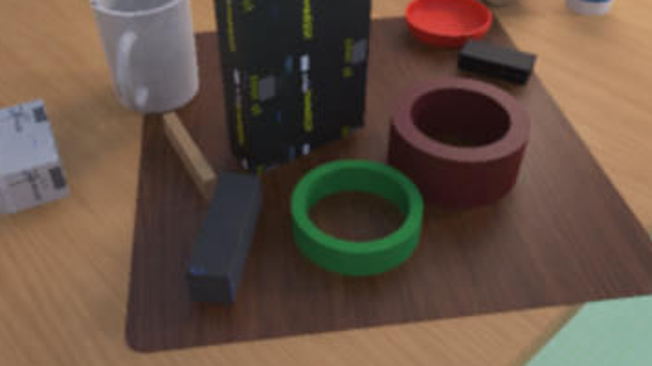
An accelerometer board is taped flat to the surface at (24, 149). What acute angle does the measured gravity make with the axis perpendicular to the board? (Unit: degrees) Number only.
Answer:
0
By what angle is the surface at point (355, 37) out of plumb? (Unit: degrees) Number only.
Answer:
0
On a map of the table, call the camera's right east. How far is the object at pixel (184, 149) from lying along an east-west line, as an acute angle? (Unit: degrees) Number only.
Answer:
60
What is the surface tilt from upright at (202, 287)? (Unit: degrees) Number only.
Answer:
0
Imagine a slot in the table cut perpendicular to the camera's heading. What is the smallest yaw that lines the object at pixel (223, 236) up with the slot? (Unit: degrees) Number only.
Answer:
83
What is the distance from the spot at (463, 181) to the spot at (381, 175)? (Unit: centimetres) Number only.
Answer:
6
